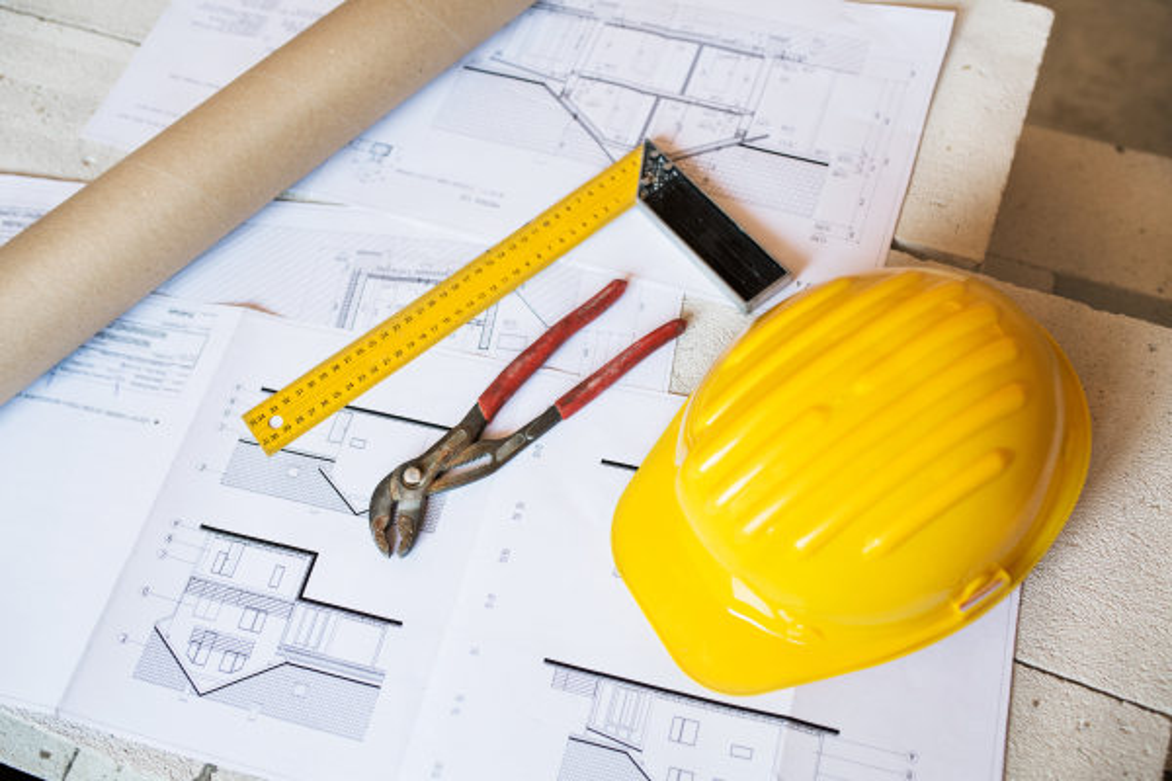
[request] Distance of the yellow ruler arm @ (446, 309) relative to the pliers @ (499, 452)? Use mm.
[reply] roughly 120 mm
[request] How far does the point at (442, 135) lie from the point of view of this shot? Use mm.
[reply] roughly 732 mm
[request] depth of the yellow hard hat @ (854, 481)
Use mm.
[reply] roughly 462 mm
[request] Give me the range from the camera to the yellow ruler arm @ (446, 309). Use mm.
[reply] roughly 666 mm
